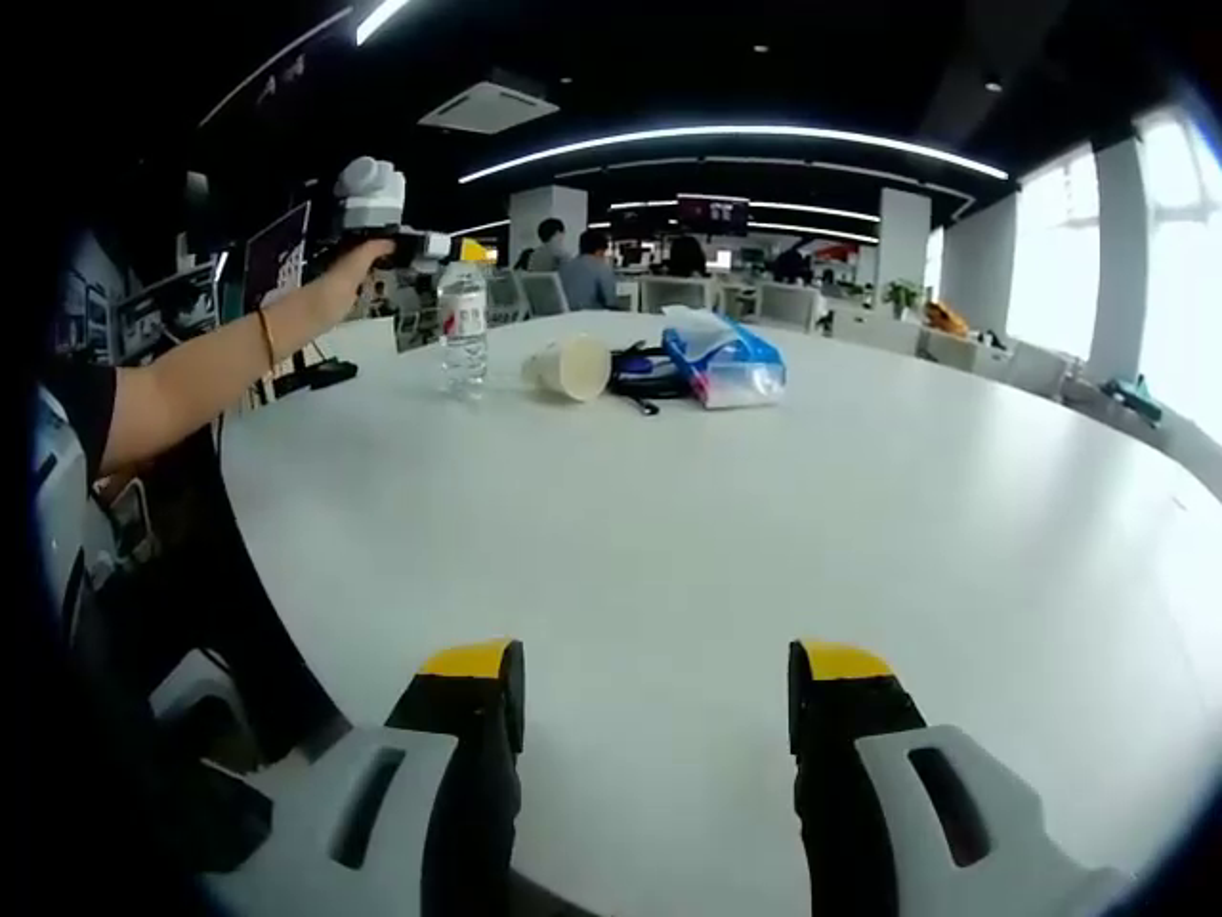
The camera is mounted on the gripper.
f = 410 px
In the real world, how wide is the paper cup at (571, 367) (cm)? 8.5
